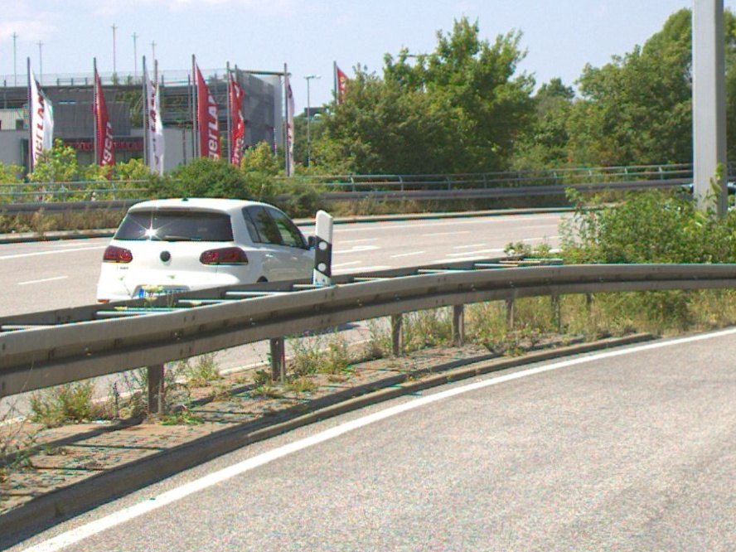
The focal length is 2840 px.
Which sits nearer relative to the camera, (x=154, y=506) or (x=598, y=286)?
(x=154, y=506)

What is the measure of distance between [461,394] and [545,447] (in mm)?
4240

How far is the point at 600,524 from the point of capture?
1395cm

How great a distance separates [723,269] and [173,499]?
67.6 feet

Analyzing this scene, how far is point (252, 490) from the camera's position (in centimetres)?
1499

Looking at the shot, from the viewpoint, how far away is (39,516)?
13.0m

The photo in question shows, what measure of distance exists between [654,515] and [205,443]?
11.1 feet

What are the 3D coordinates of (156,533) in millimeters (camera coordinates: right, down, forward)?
(-973, 1176, 13047)

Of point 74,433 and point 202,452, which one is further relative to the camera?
point 74,433

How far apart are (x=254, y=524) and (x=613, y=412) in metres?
7.82

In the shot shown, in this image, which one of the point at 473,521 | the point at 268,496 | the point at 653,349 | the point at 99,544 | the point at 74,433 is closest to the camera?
the point at 99,544

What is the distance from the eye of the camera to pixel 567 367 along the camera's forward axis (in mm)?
25626

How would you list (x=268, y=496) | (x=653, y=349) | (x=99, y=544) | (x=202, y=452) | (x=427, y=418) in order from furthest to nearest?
1. (x=653, y=349)
2. (x=427, y=418)
3. (x=202, y=452)
4. (x=268, y=496)
5. (x=99, y=544)

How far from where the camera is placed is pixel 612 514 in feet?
47.6

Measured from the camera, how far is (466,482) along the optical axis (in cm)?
1580

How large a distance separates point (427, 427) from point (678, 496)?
13.3 ft

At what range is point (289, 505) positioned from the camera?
1441cm

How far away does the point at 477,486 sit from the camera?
15606mm

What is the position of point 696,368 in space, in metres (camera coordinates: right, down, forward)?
(3.05, 0.85, 26.45)

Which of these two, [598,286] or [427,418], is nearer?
[427,418]

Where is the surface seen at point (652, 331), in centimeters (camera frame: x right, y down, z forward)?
(310, 60, 3092)

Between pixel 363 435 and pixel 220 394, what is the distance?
2410 millimetres

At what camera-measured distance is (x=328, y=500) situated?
48.2ft
